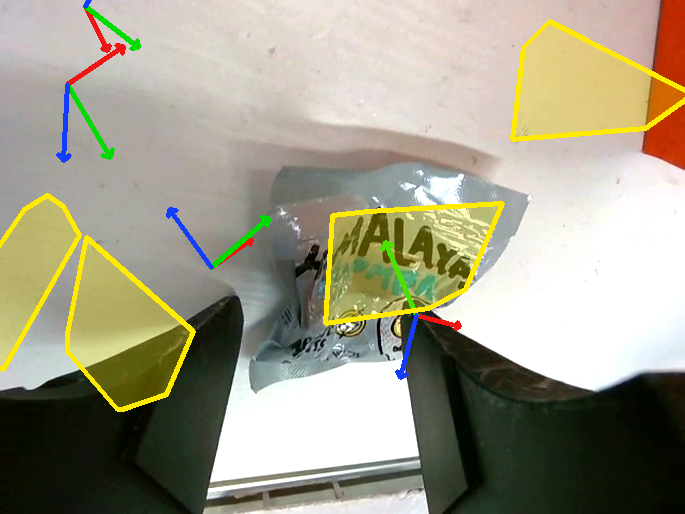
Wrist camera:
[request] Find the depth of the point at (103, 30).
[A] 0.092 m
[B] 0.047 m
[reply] [A] 0.092 m
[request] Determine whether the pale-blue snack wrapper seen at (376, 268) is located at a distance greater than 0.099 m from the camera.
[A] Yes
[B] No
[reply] [A] Yes
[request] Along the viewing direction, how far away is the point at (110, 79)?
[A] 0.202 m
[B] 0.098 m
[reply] [B] 0.098 m
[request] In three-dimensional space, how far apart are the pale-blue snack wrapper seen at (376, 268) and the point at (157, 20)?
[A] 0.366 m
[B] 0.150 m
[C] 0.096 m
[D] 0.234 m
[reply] [C] 0.096 m
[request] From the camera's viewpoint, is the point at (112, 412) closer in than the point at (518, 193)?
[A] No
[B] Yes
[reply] [B] Yes
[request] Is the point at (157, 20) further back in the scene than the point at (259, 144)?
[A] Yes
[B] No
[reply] [B] No
